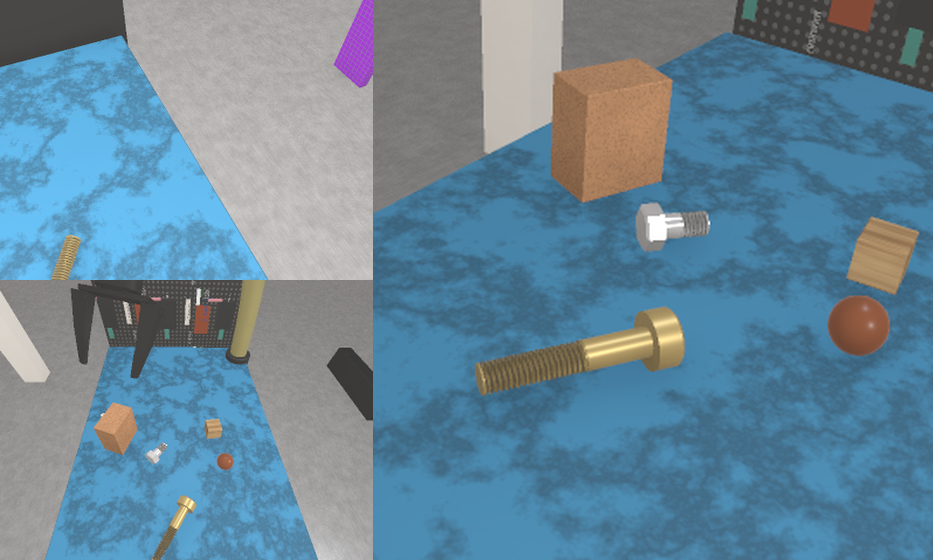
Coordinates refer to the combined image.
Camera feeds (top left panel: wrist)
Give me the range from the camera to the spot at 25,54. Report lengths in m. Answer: About 0.668 m
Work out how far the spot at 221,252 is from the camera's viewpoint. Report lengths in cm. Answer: About 44.8 cm
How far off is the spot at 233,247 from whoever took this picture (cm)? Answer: About 45.4 cm
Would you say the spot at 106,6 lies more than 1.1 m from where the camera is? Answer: No
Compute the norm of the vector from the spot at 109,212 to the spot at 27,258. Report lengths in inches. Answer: About 4.6 in
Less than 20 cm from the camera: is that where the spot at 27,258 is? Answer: No
